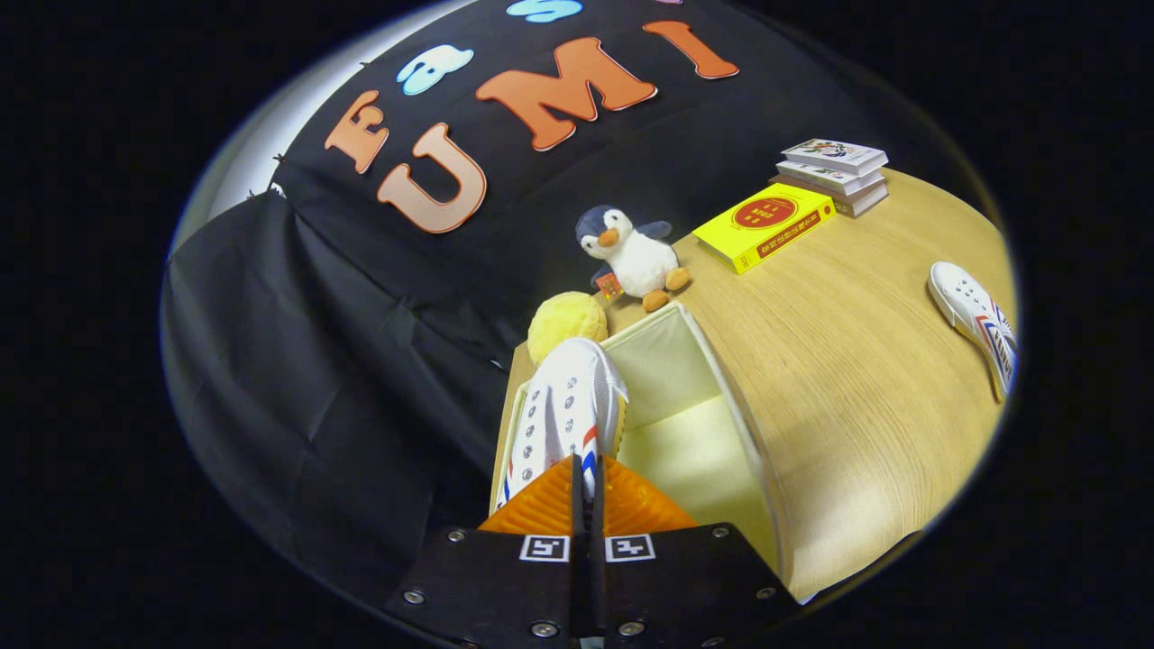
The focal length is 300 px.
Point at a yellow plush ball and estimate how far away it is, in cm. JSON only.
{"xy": [566, 324], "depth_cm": 49.5}
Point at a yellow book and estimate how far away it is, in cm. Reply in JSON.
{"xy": [765, 225], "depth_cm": 42.2}
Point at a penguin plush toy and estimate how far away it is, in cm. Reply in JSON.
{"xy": [631, 253], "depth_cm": 48.4}
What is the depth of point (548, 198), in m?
0.669
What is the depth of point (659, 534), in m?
0.066
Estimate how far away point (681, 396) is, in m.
0.302
